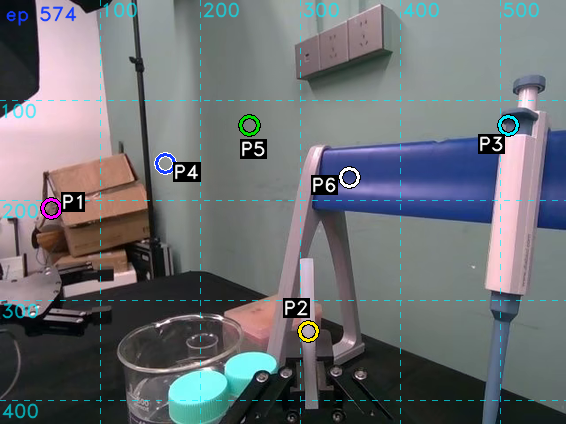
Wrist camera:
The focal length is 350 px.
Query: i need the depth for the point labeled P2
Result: 158 mm
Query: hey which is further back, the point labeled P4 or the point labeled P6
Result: the point labeled P4
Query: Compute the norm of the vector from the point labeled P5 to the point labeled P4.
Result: 767 mm
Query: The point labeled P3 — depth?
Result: 226 mm
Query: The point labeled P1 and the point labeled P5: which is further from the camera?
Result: the point labeled P1
